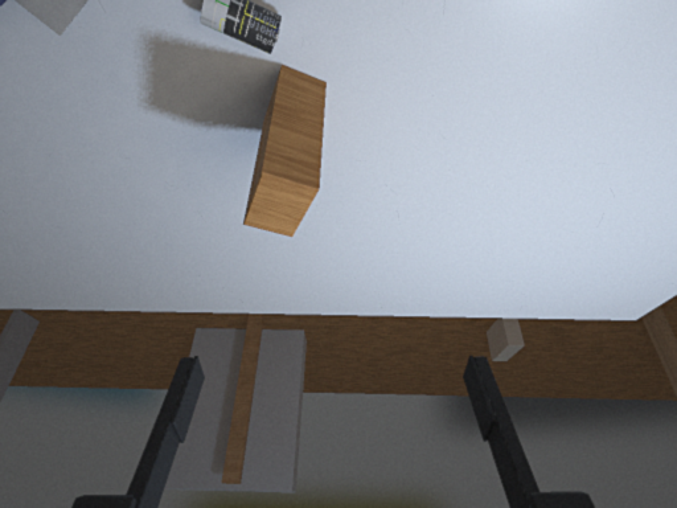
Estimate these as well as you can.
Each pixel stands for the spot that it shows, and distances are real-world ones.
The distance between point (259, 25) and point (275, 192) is 115 millimeters.
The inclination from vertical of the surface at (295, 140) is 0°.
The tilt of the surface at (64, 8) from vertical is 90°.
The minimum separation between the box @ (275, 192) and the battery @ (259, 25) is 17 millimeters.
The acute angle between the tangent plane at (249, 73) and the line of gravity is 90°.
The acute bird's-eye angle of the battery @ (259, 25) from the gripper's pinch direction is 24°.
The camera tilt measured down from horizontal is 33°.
